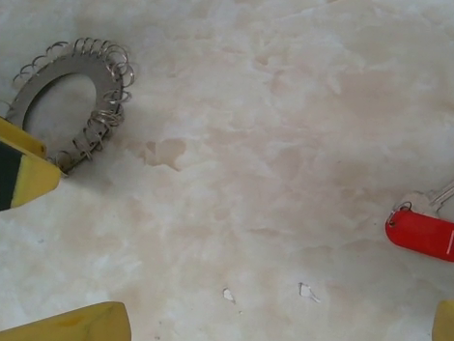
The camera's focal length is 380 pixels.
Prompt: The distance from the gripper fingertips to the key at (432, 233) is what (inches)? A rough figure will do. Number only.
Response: 6

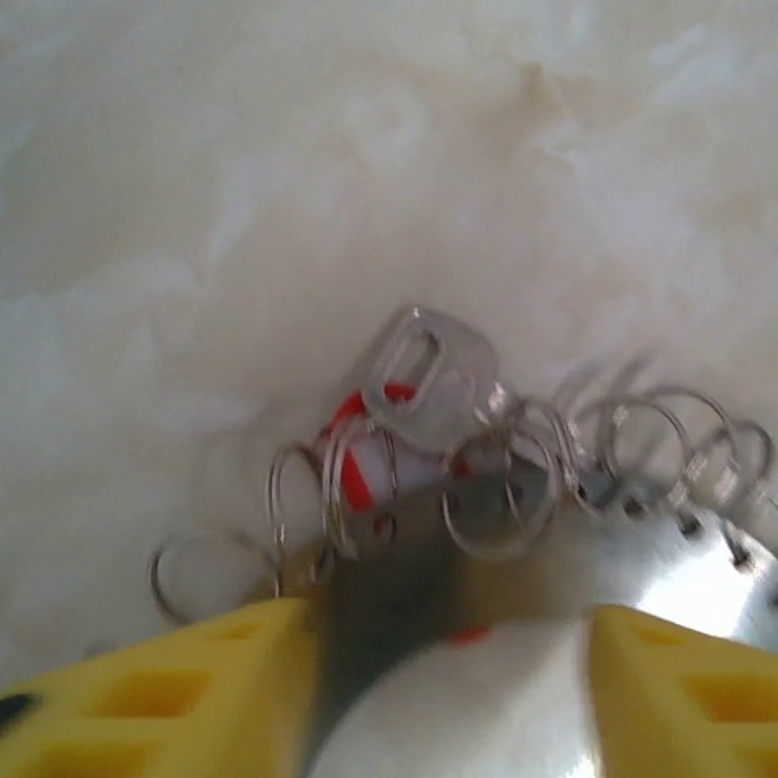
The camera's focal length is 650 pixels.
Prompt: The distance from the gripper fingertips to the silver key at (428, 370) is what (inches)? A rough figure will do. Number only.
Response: 2

